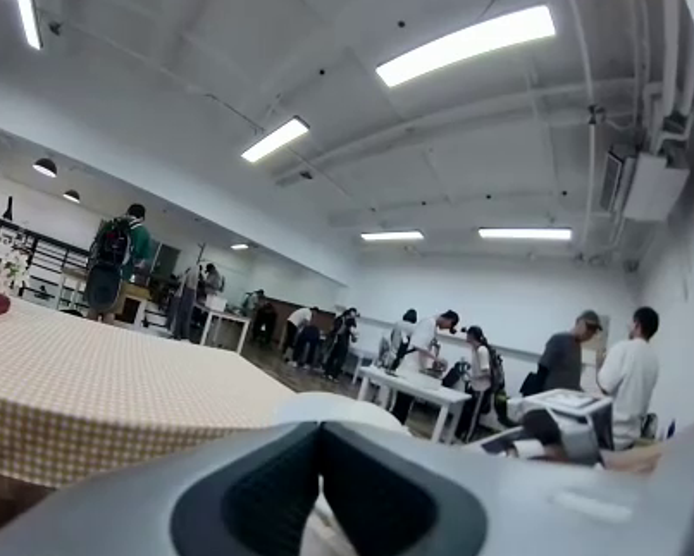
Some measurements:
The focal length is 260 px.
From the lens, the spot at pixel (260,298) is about 558 cm away.
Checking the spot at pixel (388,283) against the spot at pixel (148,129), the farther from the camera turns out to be the spot at pixel (388,283).
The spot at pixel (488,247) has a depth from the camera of 431 cm.
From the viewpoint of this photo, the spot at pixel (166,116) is 298 cm away.
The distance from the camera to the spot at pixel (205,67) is 239 cm.
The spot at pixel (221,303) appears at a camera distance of 366 cm.
